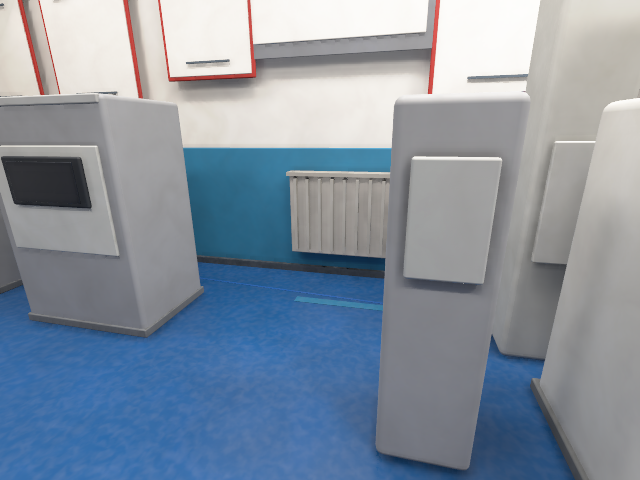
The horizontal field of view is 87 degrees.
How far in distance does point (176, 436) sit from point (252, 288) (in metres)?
1.450

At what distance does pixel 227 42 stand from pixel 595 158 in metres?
2.587

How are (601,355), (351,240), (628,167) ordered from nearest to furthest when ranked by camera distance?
(628,167) → (601,355) → (351,240)

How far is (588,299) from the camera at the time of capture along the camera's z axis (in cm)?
128.7

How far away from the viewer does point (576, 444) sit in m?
1.303

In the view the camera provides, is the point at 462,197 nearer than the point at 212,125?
Yes

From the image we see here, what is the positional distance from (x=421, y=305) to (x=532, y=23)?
2206 mm

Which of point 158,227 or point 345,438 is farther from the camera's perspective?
point 158,227

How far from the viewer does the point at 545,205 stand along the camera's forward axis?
64.59 inches

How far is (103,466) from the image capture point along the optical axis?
1.335 meters

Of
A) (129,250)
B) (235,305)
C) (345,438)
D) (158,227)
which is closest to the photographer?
(345,438)

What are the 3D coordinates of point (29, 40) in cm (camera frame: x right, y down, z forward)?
(-266.4, -183.0, 310.3)

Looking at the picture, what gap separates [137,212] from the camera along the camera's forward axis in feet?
6.656

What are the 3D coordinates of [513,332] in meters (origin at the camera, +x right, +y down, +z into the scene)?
(1.085, 0.519, 1.896)

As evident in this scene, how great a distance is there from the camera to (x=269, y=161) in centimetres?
297.8

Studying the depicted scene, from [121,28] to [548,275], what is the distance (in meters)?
3.643

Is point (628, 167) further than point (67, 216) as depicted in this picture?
No

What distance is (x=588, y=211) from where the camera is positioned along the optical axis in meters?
1.327

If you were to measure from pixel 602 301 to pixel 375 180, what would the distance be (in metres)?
1.738

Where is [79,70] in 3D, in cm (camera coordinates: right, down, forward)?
(-217.7, -153.4, 306.2)

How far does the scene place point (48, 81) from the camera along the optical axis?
329.7 centimetres

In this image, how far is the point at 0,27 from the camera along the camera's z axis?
10.239 ft

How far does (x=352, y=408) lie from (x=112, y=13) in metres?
3.515
